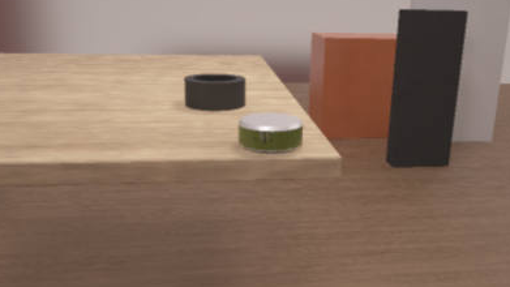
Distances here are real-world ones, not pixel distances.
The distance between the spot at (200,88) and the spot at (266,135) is 10.6 in.
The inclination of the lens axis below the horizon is 16°.
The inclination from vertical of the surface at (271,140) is 0°.
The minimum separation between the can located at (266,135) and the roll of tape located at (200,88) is 6.8 in.
